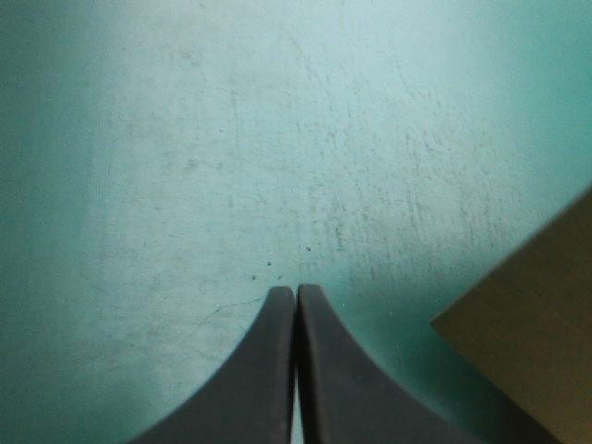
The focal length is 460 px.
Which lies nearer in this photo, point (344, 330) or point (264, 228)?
point (344, 330)

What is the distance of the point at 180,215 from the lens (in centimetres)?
27.3

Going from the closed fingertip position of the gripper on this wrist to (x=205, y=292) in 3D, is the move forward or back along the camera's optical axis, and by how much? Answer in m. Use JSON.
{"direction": "forward", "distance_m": 0.142}

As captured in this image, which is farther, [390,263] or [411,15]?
[411,15]

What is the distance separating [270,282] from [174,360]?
0.071 metres

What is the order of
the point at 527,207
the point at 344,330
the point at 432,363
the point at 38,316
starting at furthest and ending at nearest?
the point at 527,207 > the point at 432,363 > the point at 38,316 > the point at 344,330

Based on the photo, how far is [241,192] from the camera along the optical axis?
11.67 inches

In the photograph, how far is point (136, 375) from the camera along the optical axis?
232mm

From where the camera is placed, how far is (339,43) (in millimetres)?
391

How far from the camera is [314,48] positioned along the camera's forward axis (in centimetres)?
37.6

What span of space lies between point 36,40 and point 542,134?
1.457 feet

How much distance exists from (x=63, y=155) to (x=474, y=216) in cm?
30.4

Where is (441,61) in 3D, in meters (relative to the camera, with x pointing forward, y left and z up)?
(0.442, -0.143, 0.133)

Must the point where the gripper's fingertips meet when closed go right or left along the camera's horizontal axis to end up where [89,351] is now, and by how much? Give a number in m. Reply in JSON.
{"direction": "left", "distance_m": 0.101}

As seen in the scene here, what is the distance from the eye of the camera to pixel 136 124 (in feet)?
0.929

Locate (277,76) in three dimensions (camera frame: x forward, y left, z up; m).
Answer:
(0.347, 0.012, 0.093)

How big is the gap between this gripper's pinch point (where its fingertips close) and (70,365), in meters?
0.155

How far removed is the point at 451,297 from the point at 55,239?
0.262 meters

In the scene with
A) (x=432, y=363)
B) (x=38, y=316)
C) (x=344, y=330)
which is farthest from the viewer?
(x=432, y=363)

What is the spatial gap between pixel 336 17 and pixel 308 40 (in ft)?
0.150

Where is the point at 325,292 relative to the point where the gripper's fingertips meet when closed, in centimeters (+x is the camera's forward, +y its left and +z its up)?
(17.5, -1.9, -2.9)

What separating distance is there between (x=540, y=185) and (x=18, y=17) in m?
0.433

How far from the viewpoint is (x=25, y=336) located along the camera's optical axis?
21.7 centimetres

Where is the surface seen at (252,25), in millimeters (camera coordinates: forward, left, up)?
(356, 31, 135)

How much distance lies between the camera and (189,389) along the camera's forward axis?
24.0 centimetres

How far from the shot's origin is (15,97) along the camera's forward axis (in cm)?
25.6

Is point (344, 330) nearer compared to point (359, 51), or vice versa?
point (344, 330)
